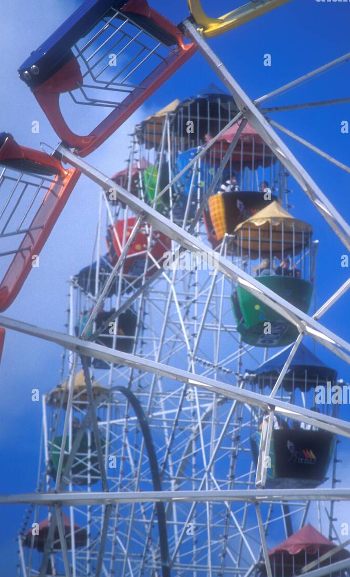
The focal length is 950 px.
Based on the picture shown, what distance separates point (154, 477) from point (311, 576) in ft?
18.0

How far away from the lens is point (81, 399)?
81.2 ft

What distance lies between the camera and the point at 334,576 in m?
18.3

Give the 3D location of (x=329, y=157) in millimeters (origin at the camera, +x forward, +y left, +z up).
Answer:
(13032, -2121, 1802)

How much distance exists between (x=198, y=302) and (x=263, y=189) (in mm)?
3044

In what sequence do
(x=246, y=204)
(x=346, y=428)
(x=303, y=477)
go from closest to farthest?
(x=346, y=428), (x=303, y=477), (x=246, y=204)

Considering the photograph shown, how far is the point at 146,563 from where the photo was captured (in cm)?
2153

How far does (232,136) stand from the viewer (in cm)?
2141

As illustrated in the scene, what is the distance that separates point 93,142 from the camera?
13.0m

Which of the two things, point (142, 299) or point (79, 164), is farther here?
point (142, 299)

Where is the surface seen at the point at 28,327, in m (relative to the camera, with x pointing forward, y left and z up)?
(11.94, 1.84, -0.49)

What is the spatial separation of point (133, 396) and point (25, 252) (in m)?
5.99

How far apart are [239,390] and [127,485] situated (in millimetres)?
9435

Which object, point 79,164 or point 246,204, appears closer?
point 79,164

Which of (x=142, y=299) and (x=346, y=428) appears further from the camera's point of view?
(x=142, y=299)

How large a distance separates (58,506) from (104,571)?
37.3ft

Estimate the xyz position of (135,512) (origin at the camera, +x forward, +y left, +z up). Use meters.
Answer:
(22.47, 0.92, -5.28)

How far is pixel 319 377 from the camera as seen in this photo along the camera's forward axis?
19241mm

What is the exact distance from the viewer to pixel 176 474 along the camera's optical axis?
20.7m

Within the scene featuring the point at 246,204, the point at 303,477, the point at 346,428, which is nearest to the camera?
the point at 346,428

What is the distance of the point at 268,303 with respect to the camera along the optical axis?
12.1 metres

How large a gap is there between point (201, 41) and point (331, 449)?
8338 millimetres

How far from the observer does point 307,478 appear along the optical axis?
677 inches
